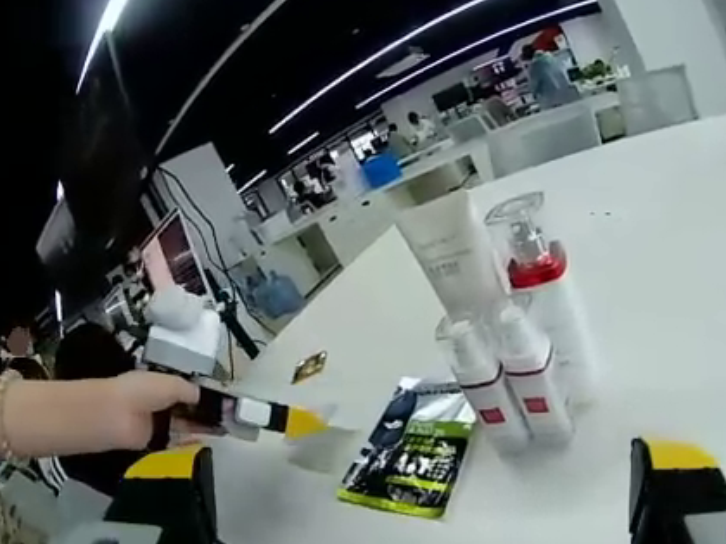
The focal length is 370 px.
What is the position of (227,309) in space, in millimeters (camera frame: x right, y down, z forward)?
(-306, 81, 772)

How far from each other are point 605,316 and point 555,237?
0.794ft

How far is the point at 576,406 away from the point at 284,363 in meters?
0.526

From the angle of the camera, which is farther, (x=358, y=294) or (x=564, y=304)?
(x=358, y=294)

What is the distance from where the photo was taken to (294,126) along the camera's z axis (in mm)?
5373

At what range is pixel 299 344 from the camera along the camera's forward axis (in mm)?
690

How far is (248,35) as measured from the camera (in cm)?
261.8

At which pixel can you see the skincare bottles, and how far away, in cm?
(503, 332), 19.4 cm

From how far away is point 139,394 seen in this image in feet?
0.792

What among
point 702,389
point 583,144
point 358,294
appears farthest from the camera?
point 583,144

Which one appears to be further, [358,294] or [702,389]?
[358,294]

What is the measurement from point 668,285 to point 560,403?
20.6 centimetres

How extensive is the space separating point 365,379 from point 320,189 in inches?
172.96

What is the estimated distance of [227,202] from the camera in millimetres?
4574

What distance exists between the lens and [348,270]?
39.66 inches

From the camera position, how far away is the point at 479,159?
90.11 inches

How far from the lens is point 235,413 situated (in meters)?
0.279

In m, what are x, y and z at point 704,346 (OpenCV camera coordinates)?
(0.266, 0.057, 0.187)
